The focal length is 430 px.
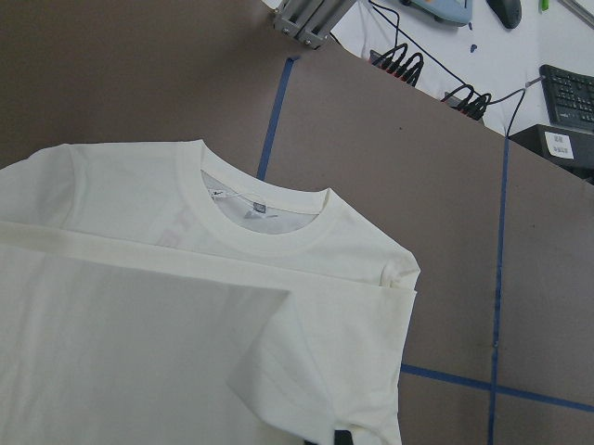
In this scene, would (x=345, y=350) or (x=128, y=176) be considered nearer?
(x=128, y=176)

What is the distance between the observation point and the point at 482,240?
0.66 meters

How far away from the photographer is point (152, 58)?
18.71 inches

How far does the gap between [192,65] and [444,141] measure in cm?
38.9

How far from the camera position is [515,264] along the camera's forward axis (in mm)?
681

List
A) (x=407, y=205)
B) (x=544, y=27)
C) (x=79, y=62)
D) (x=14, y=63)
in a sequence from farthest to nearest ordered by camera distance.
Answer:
(x=544, y=27)
(x=407, y=205)
(x=79, y=62)
(x=14, y=63)

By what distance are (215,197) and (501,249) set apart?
1.507 feet

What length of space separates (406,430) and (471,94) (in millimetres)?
618

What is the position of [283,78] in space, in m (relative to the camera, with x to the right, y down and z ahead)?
(-0.018, -0.187, 0.550)

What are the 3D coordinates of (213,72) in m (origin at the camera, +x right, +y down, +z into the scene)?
(-0.098, -0.179, 0.507)

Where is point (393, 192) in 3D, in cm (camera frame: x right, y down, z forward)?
(13.3, -4.5, 59.6)

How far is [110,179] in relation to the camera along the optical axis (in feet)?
1.40

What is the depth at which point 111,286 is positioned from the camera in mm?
395

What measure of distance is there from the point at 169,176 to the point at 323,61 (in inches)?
10.79

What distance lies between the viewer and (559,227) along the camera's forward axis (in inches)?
29.74

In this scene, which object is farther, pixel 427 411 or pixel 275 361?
pixel 427 411

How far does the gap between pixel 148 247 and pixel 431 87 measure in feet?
2.04

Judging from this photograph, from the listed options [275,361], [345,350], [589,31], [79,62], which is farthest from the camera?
[589,31]

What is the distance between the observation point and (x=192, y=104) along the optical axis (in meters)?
0.49

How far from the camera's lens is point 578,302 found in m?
0.74

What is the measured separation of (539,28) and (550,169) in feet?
1.57

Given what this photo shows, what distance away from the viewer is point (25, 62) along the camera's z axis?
0.41 metres

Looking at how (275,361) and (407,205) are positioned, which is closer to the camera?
(275,361)
